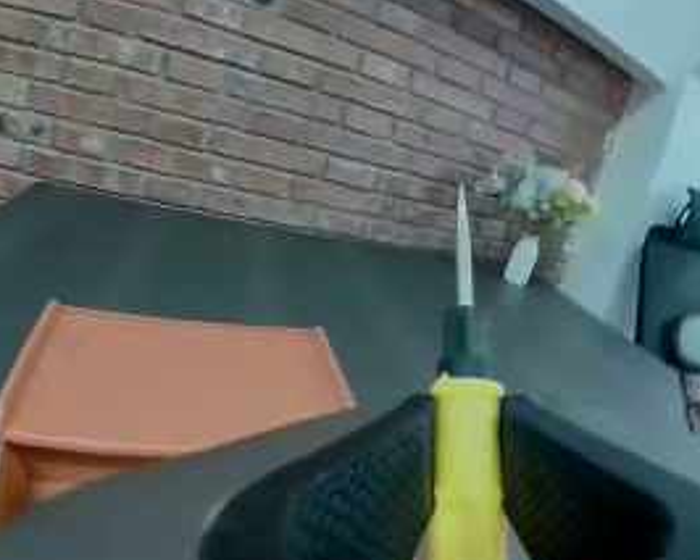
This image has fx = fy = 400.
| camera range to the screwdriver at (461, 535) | 3.8 inches |
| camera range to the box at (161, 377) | 11.6 inches |
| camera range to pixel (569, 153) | 37.5 inches |
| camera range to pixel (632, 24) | 26.1 inches |
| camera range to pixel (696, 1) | 25.7 inches |
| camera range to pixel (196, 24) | 24.9 inches |
